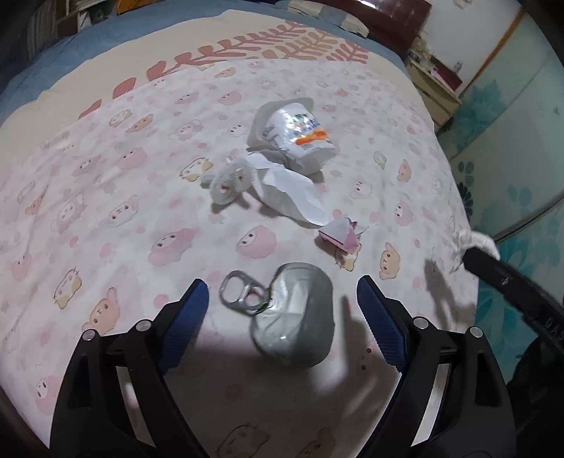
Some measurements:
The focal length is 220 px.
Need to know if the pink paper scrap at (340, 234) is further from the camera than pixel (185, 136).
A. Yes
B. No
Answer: B.
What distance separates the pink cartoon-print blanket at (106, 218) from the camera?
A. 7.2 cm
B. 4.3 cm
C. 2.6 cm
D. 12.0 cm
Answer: D.
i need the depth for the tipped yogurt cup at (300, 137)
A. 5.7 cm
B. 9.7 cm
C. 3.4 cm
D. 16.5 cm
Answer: D.
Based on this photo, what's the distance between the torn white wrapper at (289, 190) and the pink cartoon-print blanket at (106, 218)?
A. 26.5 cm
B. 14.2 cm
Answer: B.
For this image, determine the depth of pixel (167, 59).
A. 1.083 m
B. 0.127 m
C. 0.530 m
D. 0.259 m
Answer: D.
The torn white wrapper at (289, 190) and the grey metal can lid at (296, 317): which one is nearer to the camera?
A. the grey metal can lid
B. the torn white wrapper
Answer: A.
